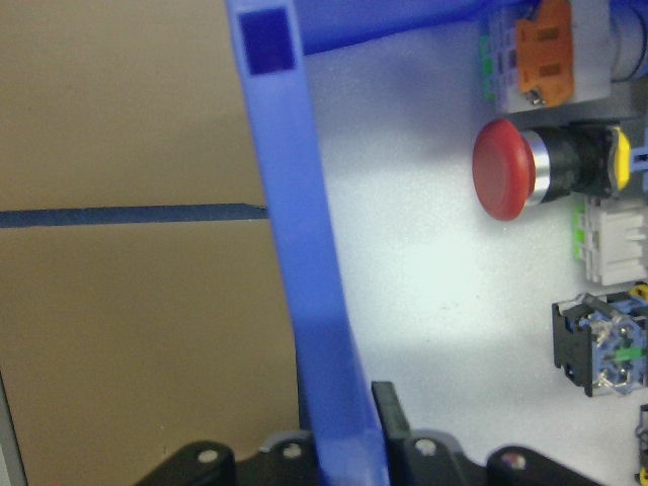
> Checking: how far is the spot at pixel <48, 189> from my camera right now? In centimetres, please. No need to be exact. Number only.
27
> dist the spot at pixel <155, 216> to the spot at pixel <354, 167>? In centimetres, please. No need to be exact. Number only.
12
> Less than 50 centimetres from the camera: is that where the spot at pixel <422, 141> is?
yes
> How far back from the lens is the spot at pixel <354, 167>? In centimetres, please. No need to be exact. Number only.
24
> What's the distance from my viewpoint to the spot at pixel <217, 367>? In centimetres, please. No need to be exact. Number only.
30
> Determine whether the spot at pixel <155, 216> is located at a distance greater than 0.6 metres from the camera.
no
